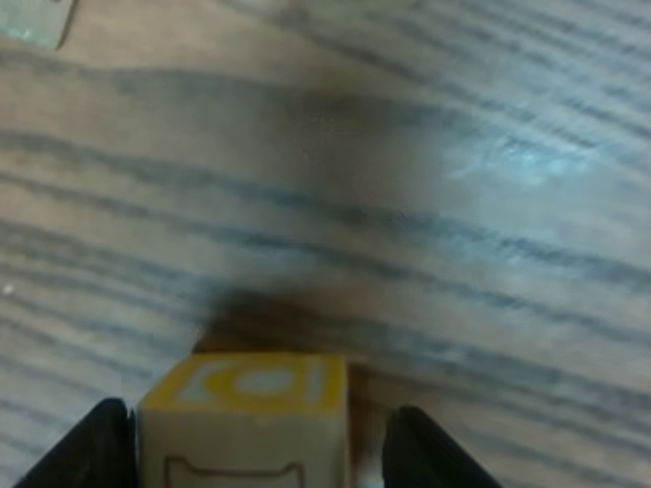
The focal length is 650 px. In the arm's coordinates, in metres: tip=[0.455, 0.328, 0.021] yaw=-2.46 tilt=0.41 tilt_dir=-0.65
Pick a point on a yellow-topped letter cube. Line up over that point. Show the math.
Yellow-topped letter cube: pixel (243, 393)
Where the gripper would land: (273, 437)
Offset right in the image ≈ -0.005 m
Offset up in the image ≈ 0.007 m
Image right, in the arm's axes = (cos(yaw), sin(yaw)) = (cos(-2.46), sin(-2.46)) = (-0.777, -0.630)
Image up, in the arm's axes = (-sin(yaw), cos(yaw)) = (0.630, -0.777)
Move = offset right * image right + offset up * image up = -0.005 * (-0.777, -0.630) + 0.007 * (0.630, -0.777) = (0.008, -0.002) m
New position = tip + move = (0.455, 0.328) + (0.008, -0.002) = (0.463, 0.326) m
Distance to move = sqrt(0.008^2 + (-0.002)^2) = 0.008 m
Lined up already (within 0.02 m)? 0.008 < 0.02, so yes
